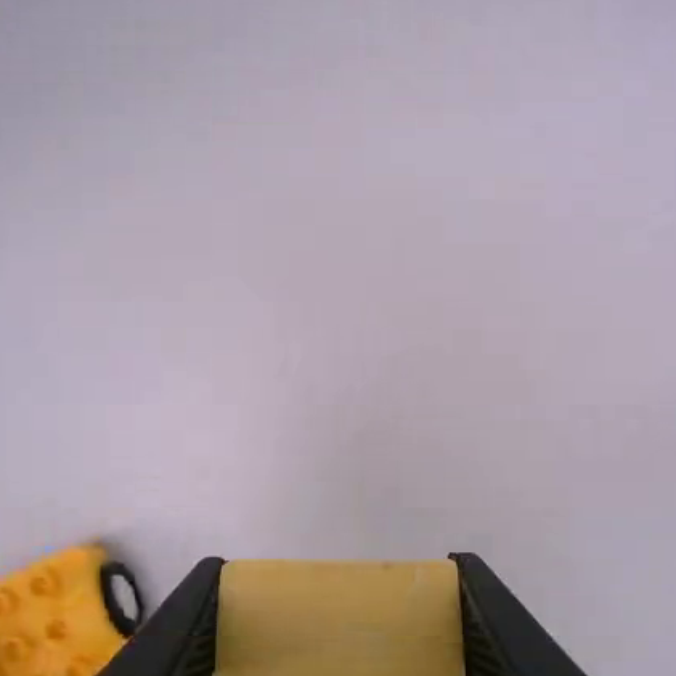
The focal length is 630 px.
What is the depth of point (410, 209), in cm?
25.6
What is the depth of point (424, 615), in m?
0.084
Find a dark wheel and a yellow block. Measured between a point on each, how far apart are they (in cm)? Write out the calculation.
Dark wheel: pixel (124, 606), depth ≈ 23.0 cm
Yellow block: pixel (331, 649), depth ≈ 8.3 cm
Difference in the image plane ≈ 9.4 cm
Depth difference = 23.0 - 8.3 = 14.7 cm
Distance = √(difference in the image plane² + depth difference²) = √(9.4² + 14.7²) = 17.4 cm
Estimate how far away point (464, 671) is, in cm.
8.4
